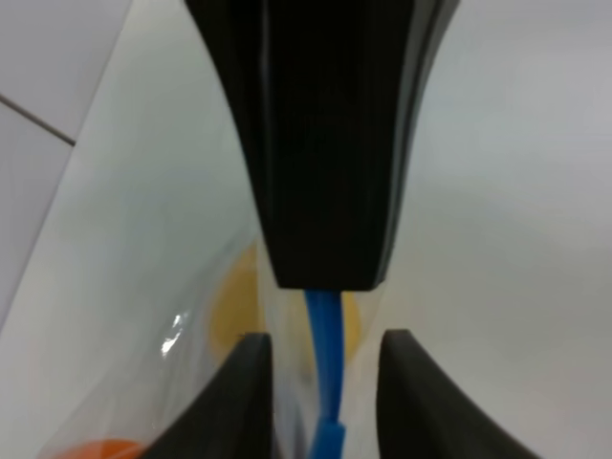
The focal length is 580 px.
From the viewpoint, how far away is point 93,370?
1.262 feet

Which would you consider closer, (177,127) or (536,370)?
(536,370)

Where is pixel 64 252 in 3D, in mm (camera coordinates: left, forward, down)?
(184, 436, 15)

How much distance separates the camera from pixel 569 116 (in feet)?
0.932

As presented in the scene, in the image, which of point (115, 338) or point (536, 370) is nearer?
point (536, 370)

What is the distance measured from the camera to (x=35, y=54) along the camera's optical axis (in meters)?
0.460

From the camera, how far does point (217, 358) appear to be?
13.25 inches

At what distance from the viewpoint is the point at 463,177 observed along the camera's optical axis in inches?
11.82

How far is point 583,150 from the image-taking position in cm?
27.6

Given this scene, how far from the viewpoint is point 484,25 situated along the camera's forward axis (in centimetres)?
32.2

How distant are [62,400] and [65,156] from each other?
0.200 meters

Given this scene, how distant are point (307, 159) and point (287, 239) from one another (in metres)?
0.019

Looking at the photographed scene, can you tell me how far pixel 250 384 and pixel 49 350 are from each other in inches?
14.29

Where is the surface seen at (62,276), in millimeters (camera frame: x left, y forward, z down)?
(182, 428, 32)

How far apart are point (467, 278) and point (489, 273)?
0.011 m

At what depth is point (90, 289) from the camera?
16.15 inches

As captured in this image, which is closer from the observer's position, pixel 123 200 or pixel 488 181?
pixel 488 181
